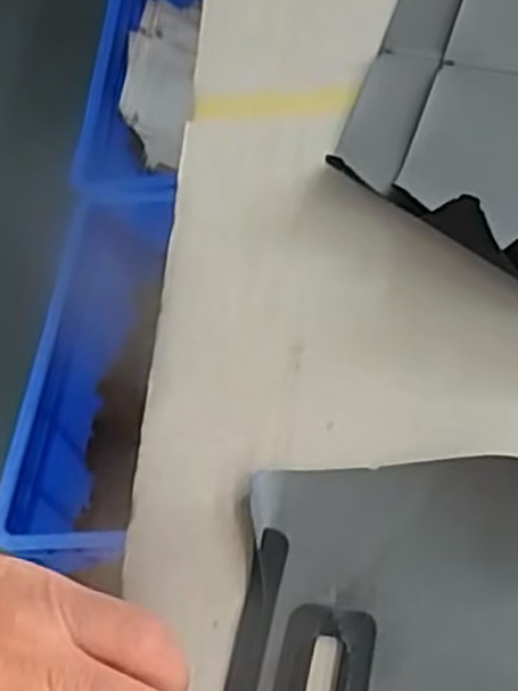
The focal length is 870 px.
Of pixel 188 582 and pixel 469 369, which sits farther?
pixel 469 369

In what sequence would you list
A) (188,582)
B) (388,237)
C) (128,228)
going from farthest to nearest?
(128,228)
(388,237)
(188,582)

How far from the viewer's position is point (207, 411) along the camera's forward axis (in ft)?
1.092

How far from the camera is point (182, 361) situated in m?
0.350

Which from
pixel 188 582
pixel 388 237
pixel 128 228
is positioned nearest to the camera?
pixel 188 582

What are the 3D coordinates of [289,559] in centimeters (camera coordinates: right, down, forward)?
(1.1, 7.3, 28.9)

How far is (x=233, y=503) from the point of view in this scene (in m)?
0.307

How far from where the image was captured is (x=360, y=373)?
12.94 inches

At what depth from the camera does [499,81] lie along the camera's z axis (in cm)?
40.7

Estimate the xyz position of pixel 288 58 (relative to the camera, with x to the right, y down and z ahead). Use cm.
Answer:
(1.8, -14.4, 46.9)

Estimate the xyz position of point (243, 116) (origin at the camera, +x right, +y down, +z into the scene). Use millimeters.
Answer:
(-5, -106, 434)

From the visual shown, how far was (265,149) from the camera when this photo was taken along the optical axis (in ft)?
1.362

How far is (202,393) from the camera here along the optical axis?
33.9 cm

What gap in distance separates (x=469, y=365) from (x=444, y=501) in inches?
2.34

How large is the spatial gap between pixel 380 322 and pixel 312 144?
10.8 centimetres

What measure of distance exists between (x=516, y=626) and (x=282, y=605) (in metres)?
0.076

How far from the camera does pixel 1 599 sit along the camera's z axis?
0.234 metres

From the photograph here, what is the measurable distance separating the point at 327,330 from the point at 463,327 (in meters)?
0.054

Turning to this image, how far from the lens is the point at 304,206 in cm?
38.9

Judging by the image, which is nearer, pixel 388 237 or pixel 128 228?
pixel 388 237

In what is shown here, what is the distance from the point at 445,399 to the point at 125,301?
965 millimetres
